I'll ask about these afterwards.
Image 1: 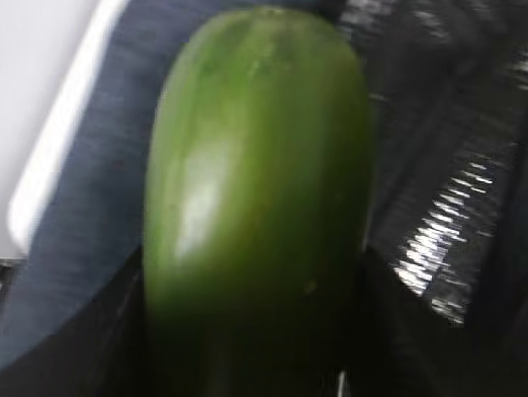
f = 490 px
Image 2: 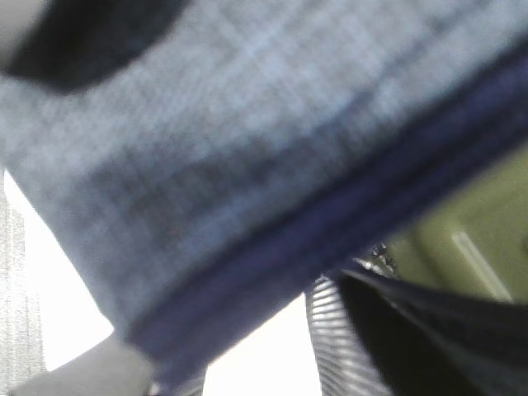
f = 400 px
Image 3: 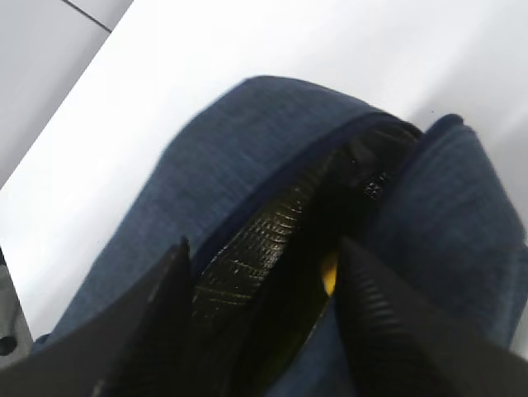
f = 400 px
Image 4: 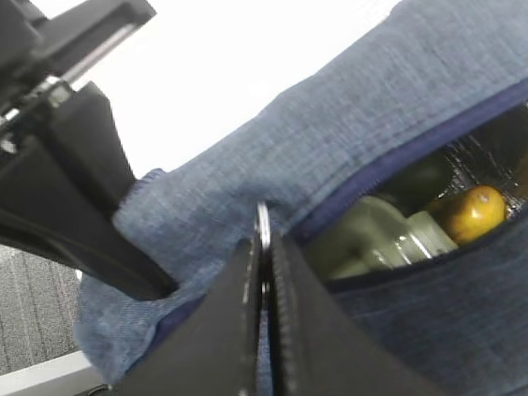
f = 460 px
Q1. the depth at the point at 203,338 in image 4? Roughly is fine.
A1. 3 inches.

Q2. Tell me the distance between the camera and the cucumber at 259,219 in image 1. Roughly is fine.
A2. 3 inches.

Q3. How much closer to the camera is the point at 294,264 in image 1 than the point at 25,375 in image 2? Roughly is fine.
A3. 6 inches.

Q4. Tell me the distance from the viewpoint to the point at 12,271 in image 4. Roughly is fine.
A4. 58 inches.

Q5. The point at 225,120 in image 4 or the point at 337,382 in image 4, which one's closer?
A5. The point at 337,382 in image 4.

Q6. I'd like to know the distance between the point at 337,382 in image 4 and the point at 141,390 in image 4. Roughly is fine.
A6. 1 inch.

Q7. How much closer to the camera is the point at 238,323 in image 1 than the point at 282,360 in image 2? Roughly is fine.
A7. 4 inches.

